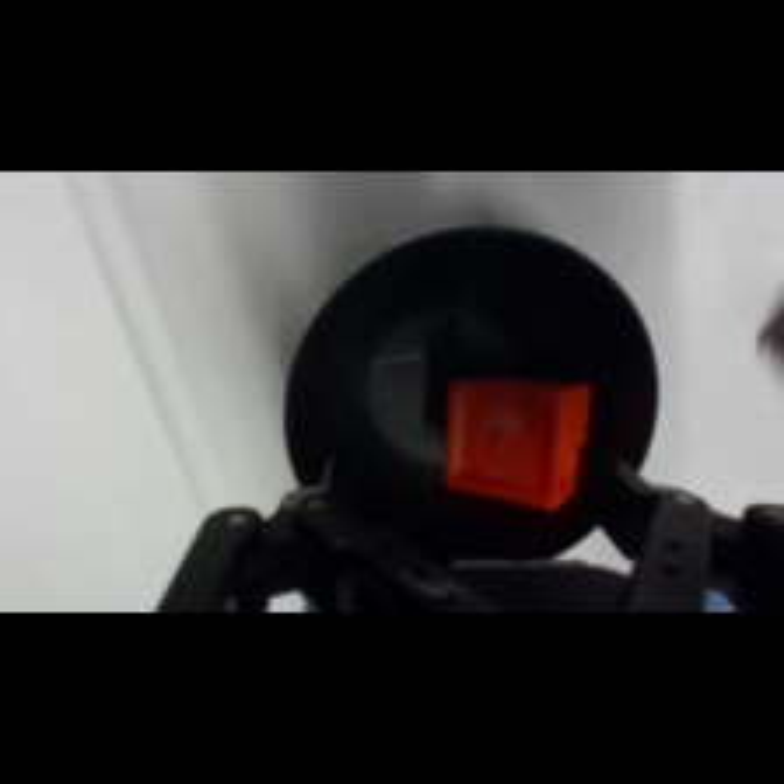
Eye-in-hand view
**Distance of the small bright red-orange cube at 519,442 from the lens?**
7.7in

**Measure the width of the small bright red-orange cube at 519,442 from the image.**
2.4in

